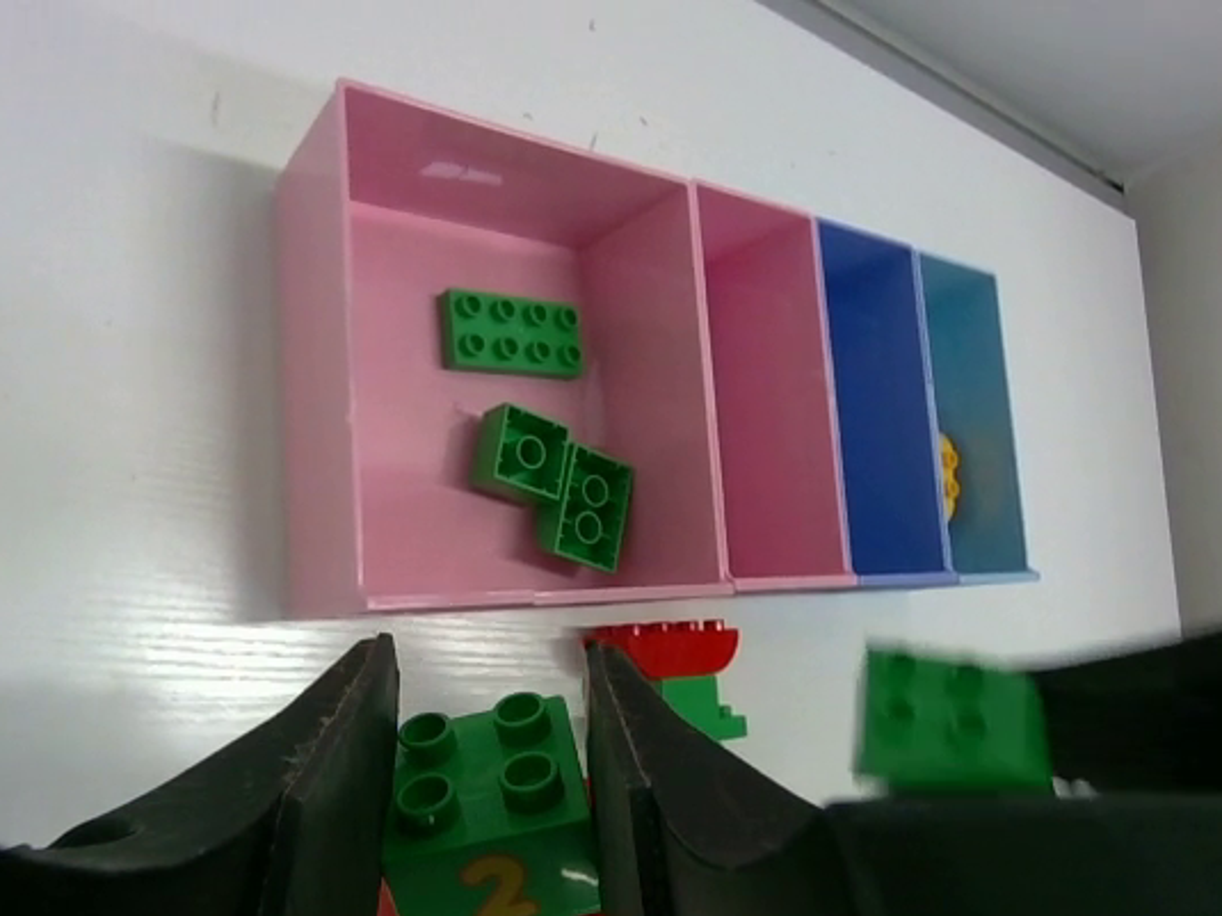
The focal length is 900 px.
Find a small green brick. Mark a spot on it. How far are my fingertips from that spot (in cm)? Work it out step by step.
Where the fingertips would meet: pixel (491, 661), depth ≈ 14.9 cm
Small green brick: pixel (946, 725), depth ≈ 22.5 cm
Forward = object depth - fingertip depth = 22.5 - 14.9 = 7.6 cm
Right of the fingertips ≈ 11.2 cm
Down from the fingertips ≈ 2.6 cm
Straight-line distance = √(forward² + right² + down²) = √(7.6² + 11.2² + 2.6²) = 13.8 cm
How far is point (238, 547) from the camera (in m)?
0.312
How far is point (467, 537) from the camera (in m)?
0.358
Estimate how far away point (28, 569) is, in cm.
27.6
